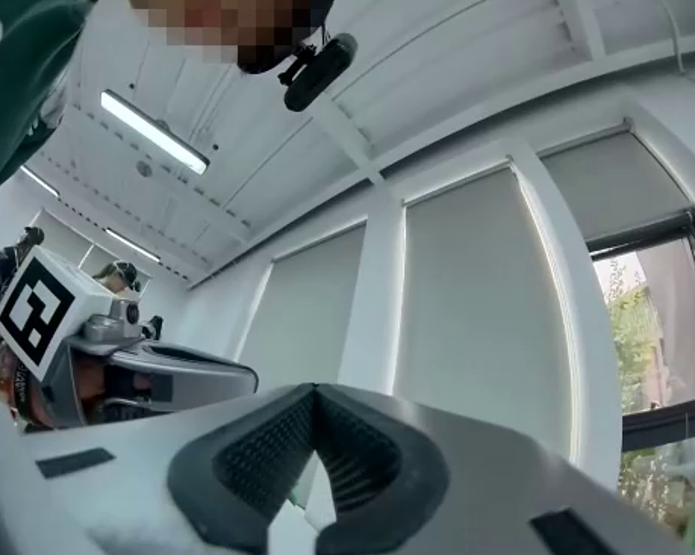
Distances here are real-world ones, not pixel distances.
Measured point to point, the point at (217,312) and the point at (220,285) are 2 ft apart.
Seen from the camera, of the point at (312,274) and the point at (217,312) the further one is the point at (217,312).
The depth at the point at (220,192) is 7 ft.
The depth at the point at (311,213) is 7 ft.
In this photo, of the point at (338,341) and the point at (220,285), the one closer to the camera is the point at (338,341).
Seen from the camera, the point at (433,106) lies at a depth of 4 ft.
The point at (311,213) lies at a distance from the point at (433,106) of about 4 ft.
